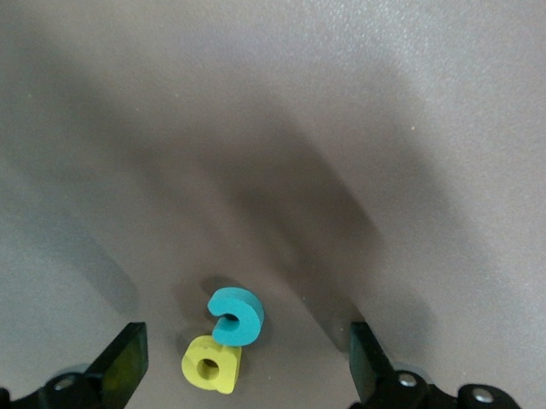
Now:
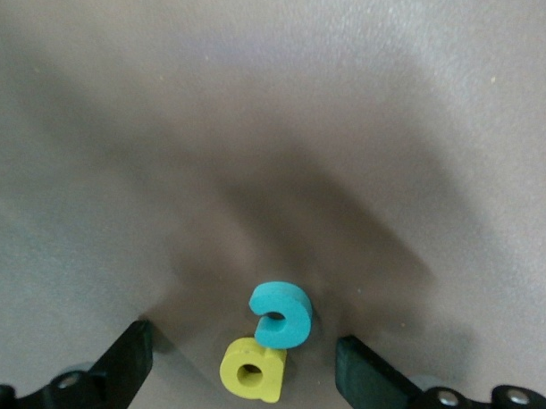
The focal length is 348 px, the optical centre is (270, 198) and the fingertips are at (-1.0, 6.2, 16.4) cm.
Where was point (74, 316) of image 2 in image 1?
[54, 310]
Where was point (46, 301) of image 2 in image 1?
[28, 296]
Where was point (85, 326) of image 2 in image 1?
[64, 320]
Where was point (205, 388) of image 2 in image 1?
[170, 380]
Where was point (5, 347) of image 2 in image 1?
out of view
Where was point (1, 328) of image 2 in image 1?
out of view
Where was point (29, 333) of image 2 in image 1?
[12, 324]
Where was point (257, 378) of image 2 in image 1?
[215, 371]
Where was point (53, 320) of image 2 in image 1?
[34, 313]
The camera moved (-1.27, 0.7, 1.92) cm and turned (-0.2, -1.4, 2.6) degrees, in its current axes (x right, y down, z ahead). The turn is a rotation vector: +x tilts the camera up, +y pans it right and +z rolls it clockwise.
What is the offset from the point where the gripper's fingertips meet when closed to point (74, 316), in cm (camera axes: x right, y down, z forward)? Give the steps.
Same point in image 1: (54, 310)
Lens distortion: small
Corrected for the turn = (54, 310) rotated by (0.2, 1.4, -2.6) degrees = (71, 316)
Disparity in x = 71 − 74 = -3 px, too small to triangulate
Depth ≈ 14.7 cm
Right of the camera ≈ -8.4 cm
Down from the camera ≈ 5.1 cm
Offset = (right, down, depth) − fingertips = (-8.4, 5.1, 14.7) − (-1.0, 6.2, 16.4) = (-7.4, -1.1, -1.7) cm
Between the fingers? no
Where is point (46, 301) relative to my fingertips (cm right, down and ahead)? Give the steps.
Same point in image 1: (28, 296)
Lens distortion: small
Corrected for the turn = (28, 296) rotated by (0.2, 1.4, -2.6) degrees = (45, 304)
Disparity in y = 304 − 301 = 3 px, too small to triangulate
Depth ≈ 14.6 cm
Right of the camera ≈ -9.6 cm
Down from the camera ≈ 4.4 cm
Offset = (right, down, depth) − fingertips = (-9.6, 4.4, 14.6) − (-1.0, 6.2, 16.4) = (-8.6, -1.8, -1.8) cm
Between the fingers? no
